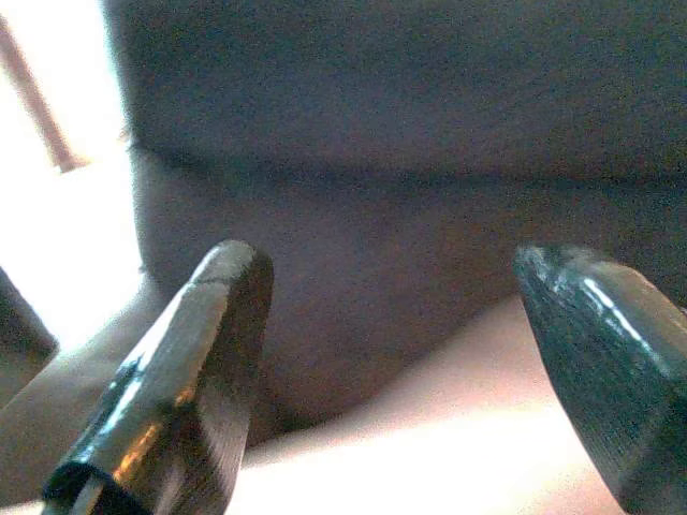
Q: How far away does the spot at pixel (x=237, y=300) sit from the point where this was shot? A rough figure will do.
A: 7 cm
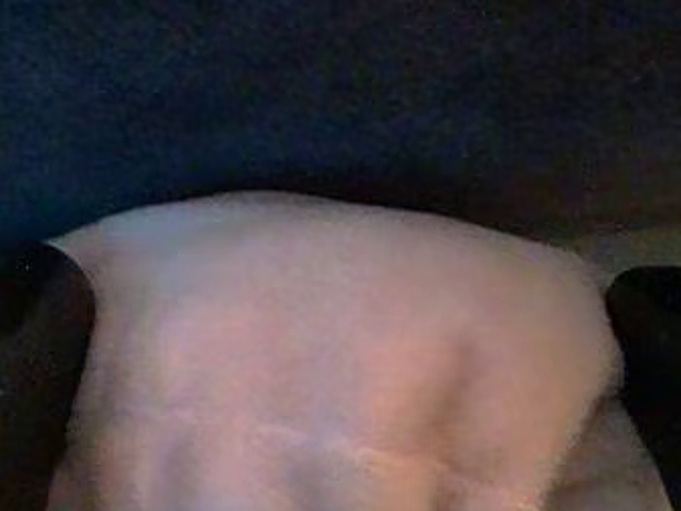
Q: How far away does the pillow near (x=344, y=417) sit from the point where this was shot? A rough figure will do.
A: 8 cm
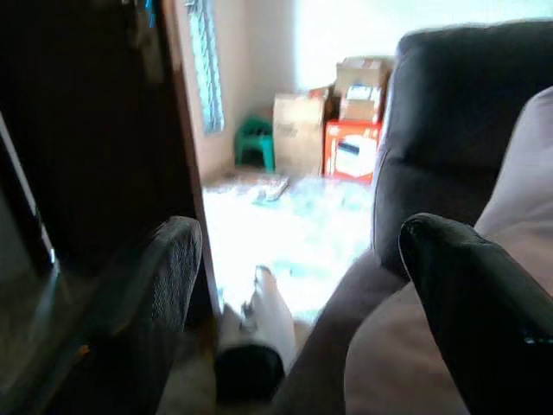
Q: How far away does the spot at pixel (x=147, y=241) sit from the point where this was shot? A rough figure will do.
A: 8 cm
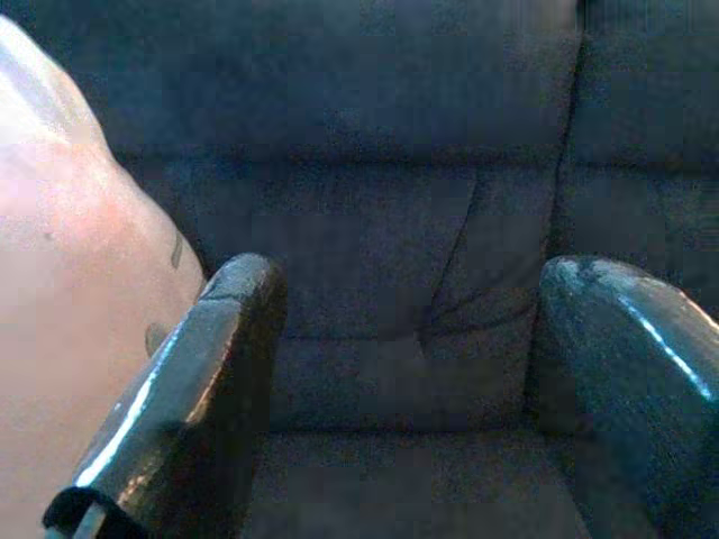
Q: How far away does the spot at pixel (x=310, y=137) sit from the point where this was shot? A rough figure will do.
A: 46 cm
